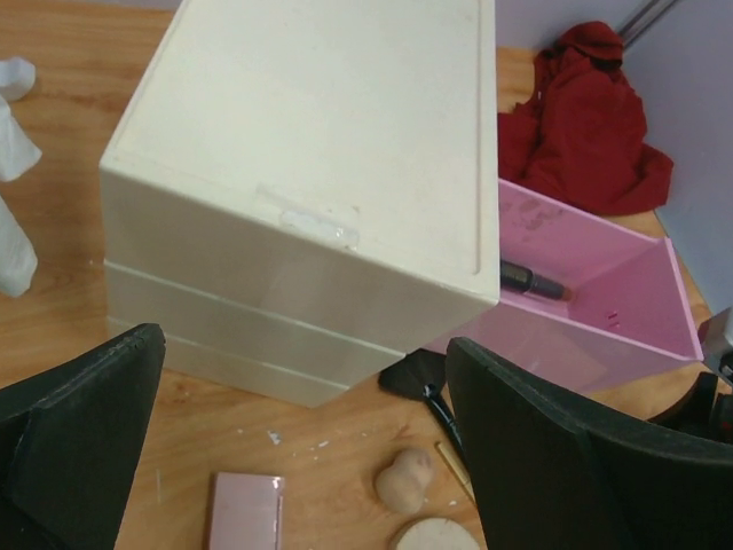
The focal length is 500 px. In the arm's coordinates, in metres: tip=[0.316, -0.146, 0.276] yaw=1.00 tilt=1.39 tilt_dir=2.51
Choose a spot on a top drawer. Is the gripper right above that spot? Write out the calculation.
Top drawer: at (601, 287)
Where the gripper would land: (197, 467)
Gap right in the image ≈ 0.214 m
Gap up in the image ≈ 0.092 m
Image right, in the arm's axes = (cos(yaw), sin(yaw)) = (cos(1.00), sin(1.00)) = (0.540, 0.841)
Image up, in the arm's axes = (-sin(yaw), cos(yaw)) = (-0.841, 0.540)
Move = gap right * image right + gap up * image up = 0.214 * (0.540, 0.841) + 0.092 * (-0.841, 0.540) = (0.038, 0.230) m
New position = tip + move = (0.316, -0.146) + (0.038, 0.230) = (0.354, 0.084) m
Distance to move = sqrt(0.038^2 + 0.230^2) = 0.233 m
Lined up (within 0.02 m)? 0.233 >= 0.02, so no
